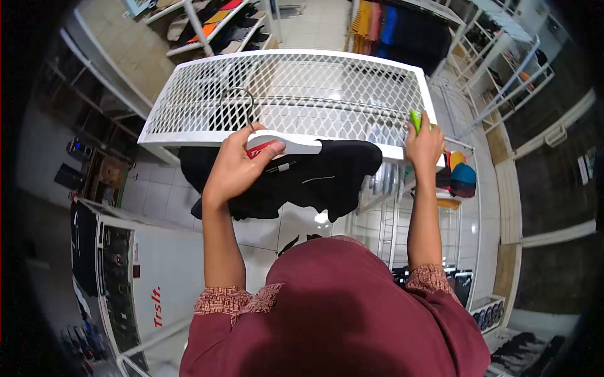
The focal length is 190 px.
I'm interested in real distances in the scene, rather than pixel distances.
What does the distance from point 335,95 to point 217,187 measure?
0.751 m

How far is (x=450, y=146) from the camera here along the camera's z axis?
1.552 meters

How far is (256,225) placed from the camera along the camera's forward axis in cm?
139.3

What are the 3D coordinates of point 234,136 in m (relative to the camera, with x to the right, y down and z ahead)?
(-0.113, -0.074, 0.256)

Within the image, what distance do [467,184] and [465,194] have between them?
0.058 metres

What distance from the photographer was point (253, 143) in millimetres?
277

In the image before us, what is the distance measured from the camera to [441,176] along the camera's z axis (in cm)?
91.4

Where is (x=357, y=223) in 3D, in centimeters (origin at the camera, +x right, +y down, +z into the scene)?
(33.6, 27.8, 144.4)

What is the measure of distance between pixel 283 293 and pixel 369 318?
0.444ft

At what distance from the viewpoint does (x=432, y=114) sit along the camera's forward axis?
46.5 cm

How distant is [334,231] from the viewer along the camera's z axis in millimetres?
1454

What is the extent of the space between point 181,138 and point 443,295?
0.677 m

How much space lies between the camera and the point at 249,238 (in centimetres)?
137.6

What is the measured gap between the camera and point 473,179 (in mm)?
844

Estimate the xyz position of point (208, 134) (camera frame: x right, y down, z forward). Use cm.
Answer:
(-27.6, -14.0, 44.6)

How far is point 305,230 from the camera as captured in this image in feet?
4.594
